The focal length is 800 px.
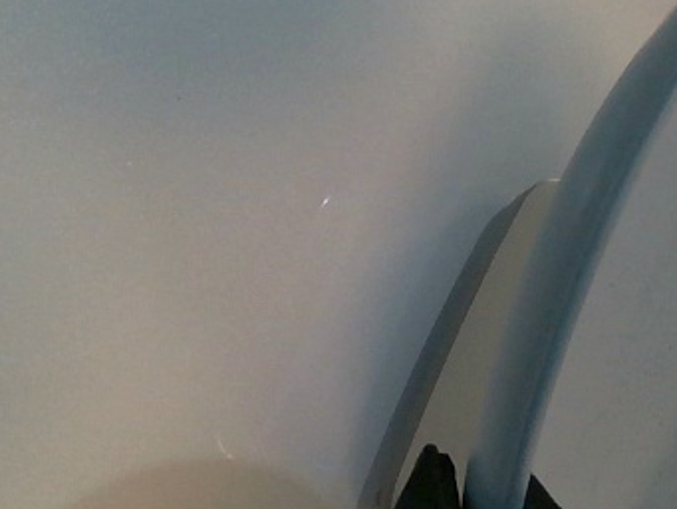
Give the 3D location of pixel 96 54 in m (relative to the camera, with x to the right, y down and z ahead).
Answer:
(-0.100, -0.082, 0.342)

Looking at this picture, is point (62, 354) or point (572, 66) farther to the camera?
point (572, 66)

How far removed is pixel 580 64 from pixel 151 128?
0.947 ft

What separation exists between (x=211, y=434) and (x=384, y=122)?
182mm

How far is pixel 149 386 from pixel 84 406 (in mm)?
29

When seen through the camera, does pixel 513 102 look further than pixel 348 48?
Yes

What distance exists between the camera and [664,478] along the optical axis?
12.4 cm

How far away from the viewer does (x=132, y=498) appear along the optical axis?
1.141ft

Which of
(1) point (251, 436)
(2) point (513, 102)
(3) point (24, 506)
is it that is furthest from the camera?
(2) point (513, 102)

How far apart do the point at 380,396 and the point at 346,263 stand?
7.3 cm

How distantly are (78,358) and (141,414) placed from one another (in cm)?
3.7

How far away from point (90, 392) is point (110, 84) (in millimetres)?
130

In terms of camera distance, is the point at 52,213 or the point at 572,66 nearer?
the point at 52,213

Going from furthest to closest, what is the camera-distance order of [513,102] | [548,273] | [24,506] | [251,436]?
[513,102]
[251,436]
[24,506]
[548,273]

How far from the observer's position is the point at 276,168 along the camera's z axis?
1.272 ft

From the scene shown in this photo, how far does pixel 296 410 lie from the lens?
0.392 metres

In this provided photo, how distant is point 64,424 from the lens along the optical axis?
33.4cm

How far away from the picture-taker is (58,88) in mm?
333

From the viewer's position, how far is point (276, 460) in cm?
38.5

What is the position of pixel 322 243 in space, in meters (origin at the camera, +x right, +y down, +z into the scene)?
(-0.008, -0.005, 0.401)

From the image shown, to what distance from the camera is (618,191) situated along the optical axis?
0.079 m

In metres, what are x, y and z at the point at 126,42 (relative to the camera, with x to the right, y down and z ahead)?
(-0.090, -0.089, 0.348)

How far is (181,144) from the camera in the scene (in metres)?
0.363
